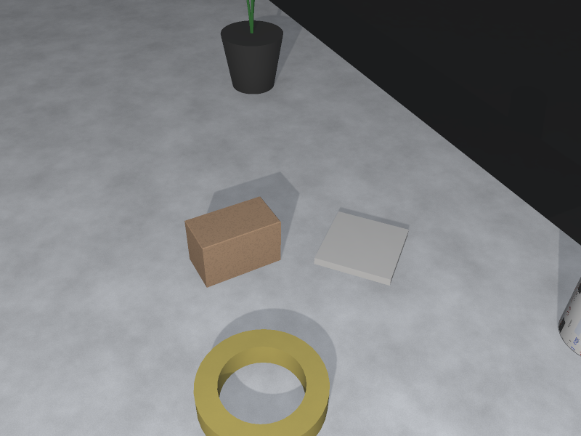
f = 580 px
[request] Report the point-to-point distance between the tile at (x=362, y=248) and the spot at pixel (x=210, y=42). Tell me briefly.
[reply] Around 60 centimetres.
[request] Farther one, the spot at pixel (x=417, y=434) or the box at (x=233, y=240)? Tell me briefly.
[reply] That would be the box at (x=233, y=240).
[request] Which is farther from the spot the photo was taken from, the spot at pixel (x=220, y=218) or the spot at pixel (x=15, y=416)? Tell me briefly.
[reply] The spot at pixel (x=220, y=218) is more distant.
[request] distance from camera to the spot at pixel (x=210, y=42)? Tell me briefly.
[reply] The camera is 107 centimetres from the spot at pixel (x=210, y=42).
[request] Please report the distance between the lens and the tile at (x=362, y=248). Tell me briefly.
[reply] I'd estimate 65 centimetres.
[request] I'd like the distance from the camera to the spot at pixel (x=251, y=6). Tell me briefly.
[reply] 86 centimetres from the camera.
